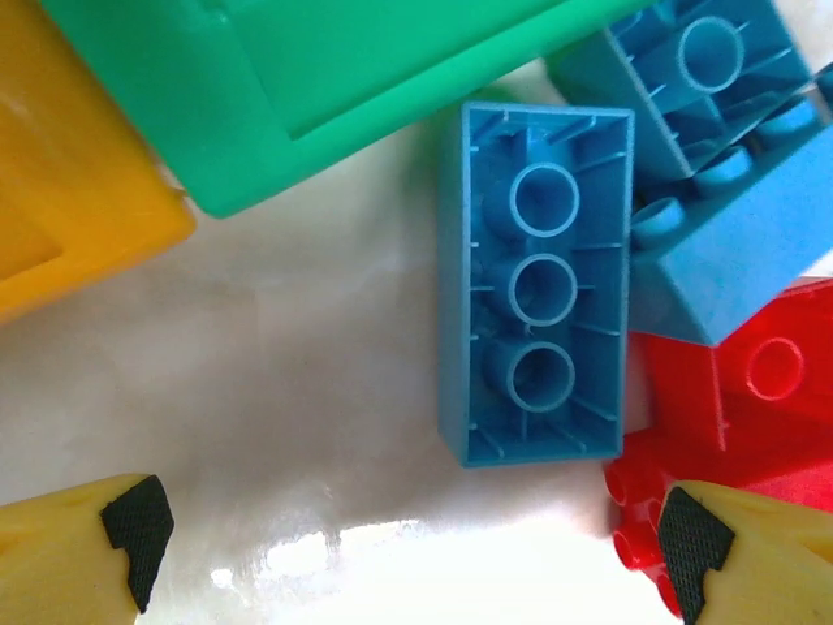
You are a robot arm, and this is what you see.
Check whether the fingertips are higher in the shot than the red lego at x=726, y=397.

No.

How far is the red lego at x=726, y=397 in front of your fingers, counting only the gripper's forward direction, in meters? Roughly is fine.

Moving straight along its axis, the tool tip reaches the level of the red lego at x=726, y=397 after 0.02 m.

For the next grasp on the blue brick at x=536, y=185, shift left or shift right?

With the gripper as reference, the blue brick at x=536, y=185 sits to the right.

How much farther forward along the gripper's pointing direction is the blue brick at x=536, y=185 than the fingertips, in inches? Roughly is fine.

The fingertips would draw even with the blue brick at x=536, y=185 after a forward move of 1 in.

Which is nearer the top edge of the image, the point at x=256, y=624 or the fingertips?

The fingertips are nearer the top of the image than the point at x=256, y=624.

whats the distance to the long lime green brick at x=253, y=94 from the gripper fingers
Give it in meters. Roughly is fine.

Right now, the long lime green brick at x=253, y=94 is 0.07 m from the gripper tips.

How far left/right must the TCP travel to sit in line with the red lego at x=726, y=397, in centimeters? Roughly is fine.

The arm's lateral step to align the jaws with the red lego at x=726, y=397 is 7 cm right.

